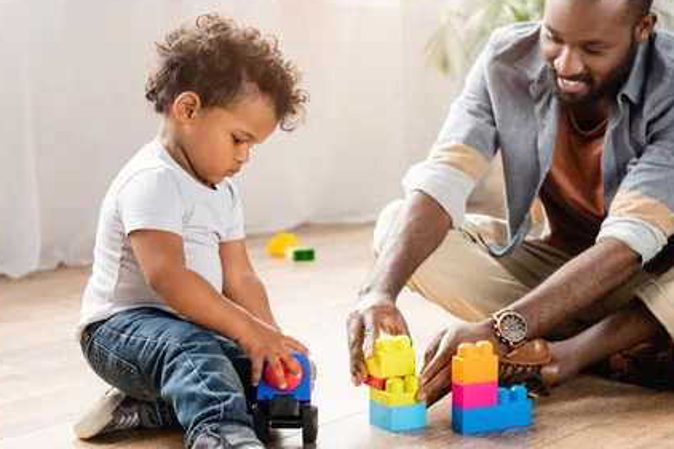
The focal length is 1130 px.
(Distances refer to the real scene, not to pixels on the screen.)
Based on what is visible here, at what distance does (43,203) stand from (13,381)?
1303 mm

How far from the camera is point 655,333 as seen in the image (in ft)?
5.83

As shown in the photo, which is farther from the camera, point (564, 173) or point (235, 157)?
point (564, 173)

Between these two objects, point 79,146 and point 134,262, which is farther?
point 79,146

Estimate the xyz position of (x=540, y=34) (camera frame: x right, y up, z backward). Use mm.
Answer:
(344, 322, -1903)

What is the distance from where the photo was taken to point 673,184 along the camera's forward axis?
1.74 m

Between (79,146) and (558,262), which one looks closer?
(558,262)

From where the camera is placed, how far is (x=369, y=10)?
4107 millimetres

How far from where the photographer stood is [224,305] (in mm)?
1452

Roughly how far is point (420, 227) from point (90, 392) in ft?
1.92

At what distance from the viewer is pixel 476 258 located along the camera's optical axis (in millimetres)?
2002

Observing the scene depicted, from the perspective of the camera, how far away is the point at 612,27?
1736mm

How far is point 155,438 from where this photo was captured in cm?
153

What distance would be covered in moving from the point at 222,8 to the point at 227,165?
6.74 ft

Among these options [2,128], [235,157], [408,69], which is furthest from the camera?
[408,69]

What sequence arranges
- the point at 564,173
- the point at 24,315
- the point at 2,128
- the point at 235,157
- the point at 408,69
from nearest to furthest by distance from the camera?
1. the point at 235,157
2. the point at 564,173
3. the point at 24,315
4. the point at 2,128
5. the point at 408,69

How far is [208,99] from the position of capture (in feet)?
4.95

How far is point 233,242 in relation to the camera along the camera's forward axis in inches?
64.6

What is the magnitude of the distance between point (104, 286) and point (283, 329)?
0.78 metres

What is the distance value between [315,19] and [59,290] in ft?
5.17

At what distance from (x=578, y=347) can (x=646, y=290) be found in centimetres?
14

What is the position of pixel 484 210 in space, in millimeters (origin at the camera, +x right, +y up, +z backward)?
(598, 58, -4567)

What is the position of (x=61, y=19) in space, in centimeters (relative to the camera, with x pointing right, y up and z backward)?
(-75, 56, -305)
